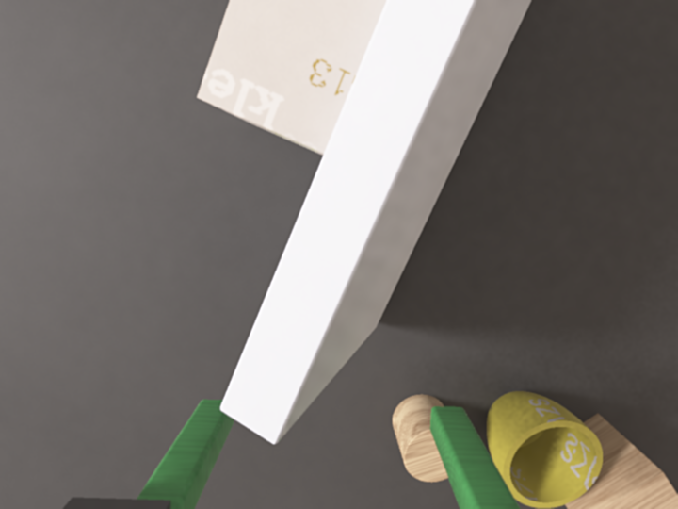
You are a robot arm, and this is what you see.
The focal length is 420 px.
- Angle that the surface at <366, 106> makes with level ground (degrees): 22
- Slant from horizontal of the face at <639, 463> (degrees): 90
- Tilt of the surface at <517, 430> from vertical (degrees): 1
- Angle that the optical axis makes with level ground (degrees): 76
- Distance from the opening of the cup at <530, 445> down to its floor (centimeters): 3.1
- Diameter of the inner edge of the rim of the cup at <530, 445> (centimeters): 4.0
